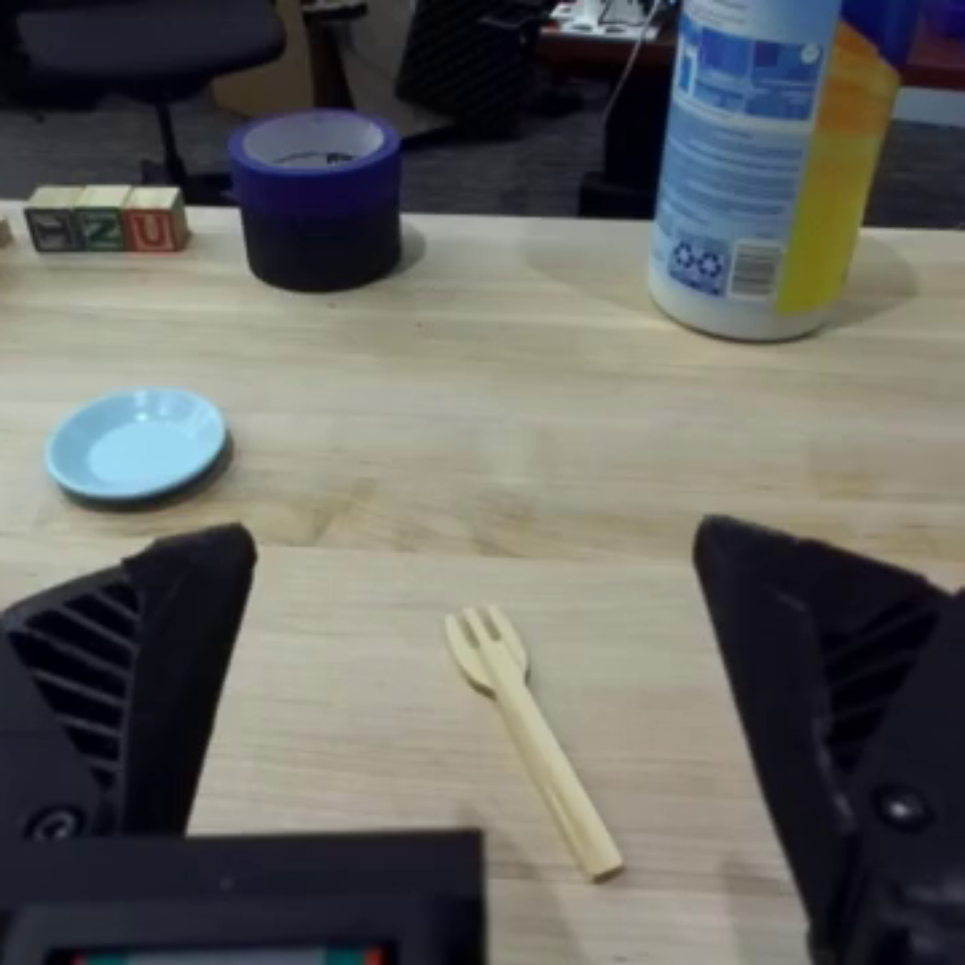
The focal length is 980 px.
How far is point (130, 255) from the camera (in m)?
0.600
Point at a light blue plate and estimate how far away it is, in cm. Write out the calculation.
Position in the image: (143, 440)
Edges: (49, 444), (223, 444)
Size in pixels = 223 − 49 = 174 px
Actual size ≈ 7.8 cm
Distance from the camera = focal length × actual size / size in pixels = 980 × 7.8 / 174 = 43.9 cm
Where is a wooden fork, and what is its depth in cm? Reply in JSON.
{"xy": [489, 652], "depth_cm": 35.6}
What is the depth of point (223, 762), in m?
0.327
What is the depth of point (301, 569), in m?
0.395
